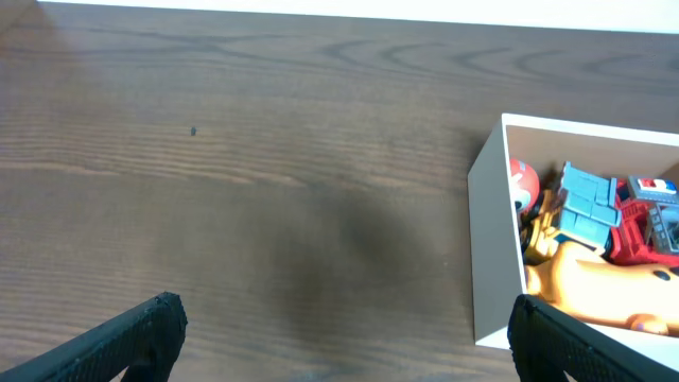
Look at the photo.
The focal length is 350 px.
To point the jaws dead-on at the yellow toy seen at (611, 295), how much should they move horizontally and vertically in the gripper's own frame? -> Right by 7.6 inches, then down by 4.0 inches.
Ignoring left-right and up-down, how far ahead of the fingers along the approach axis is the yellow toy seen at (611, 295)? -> 4.6 inches.
